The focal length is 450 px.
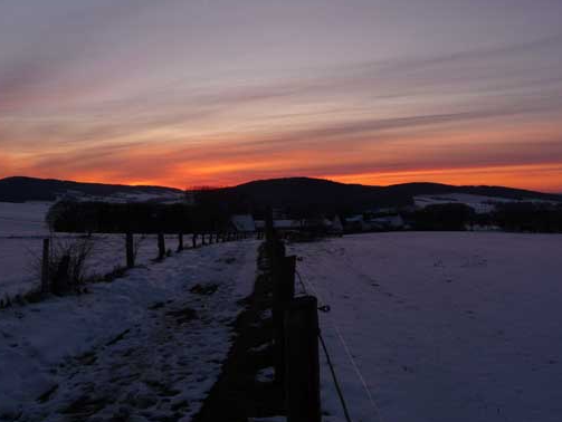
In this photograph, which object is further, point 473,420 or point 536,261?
point 536,261

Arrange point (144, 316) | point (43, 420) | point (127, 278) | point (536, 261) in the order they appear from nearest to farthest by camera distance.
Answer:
point (43, 420)
point (144, 316)
point (127, 278)
point (536, 261)

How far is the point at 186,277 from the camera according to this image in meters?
16.7

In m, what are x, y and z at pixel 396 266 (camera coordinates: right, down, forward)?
(5.88, 2.82, 23.07)

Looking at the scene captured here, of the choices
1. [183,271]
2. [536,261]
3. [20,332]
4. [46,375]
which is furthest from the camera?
[536,261]

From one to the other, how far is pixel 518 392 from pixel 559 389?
2.19 feet

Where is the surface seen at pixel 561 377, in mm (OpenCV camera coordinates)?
(4190, 2492, 6841)

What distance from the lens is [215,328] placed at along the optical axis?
9.17m

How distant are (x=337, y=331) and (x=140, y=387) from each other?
4.35m

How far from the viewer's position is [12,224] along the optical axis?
76844mm

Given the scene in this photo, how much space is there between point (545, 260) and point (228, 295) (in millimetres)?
21392

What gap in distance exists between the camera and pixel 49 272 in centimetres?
1093

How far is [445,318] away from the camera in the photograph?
10.6m

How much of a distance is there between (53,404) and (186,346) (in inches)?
102

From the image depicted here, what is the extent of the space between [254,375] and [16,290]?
31.9ft

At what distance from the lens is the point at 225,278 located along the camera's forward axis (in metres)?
16.8

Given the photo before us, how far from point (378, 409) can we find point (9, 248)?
34793 millimetres

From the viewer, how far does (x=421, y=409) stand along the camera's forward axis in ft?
18.5

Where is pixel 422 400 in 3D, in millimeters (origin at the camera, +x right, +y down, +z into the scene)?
(1827, 2436, 5900)

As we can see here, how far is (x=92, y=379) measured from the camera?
6.47 metres

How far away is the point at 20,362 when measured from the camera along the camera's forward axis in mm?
6762

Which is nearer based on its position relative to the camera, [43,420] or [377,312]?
[43,420]
